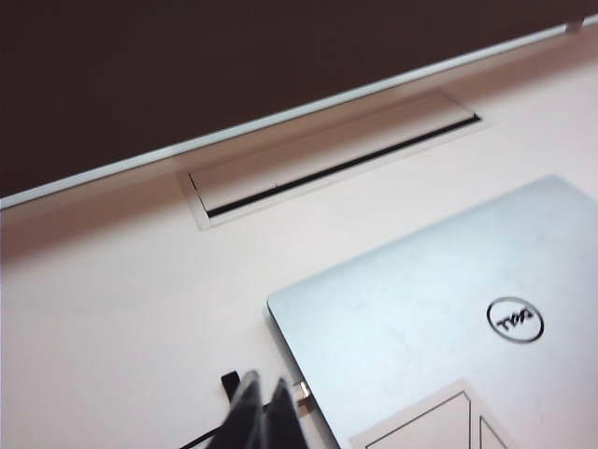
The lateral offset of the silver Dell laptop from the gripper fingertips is 115mm right.
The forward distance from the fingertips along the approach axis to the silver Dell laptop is 174mm.
